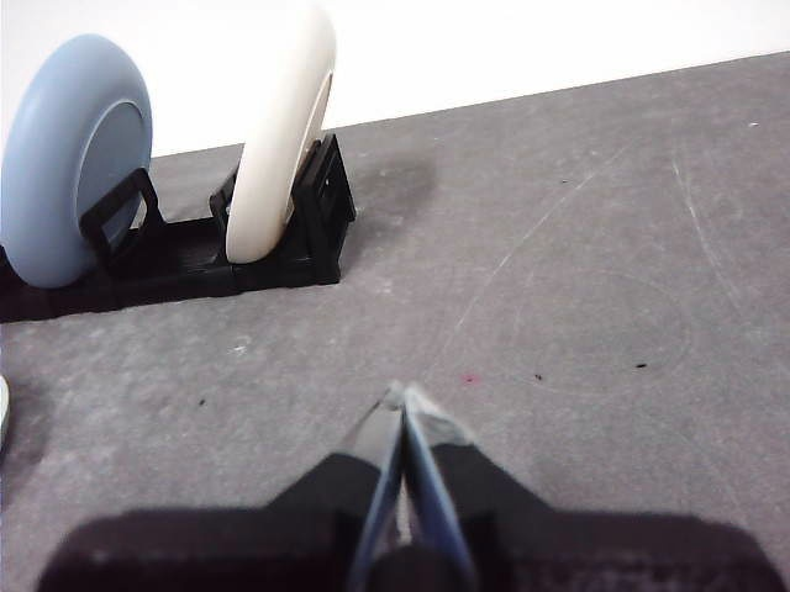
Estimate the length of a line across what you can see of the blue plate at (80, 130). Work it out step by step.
Actual size ≈ 18.3 cm
Edge pixels: (13, 267), (126, 54)
Size in pixels = sqrt((126 - 13)^2 + (267 - 54)^2) = 241 px
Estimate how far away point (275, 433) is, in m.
0.304
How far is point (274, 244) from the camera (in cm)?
40.7
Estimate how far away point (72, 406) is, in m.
0.355
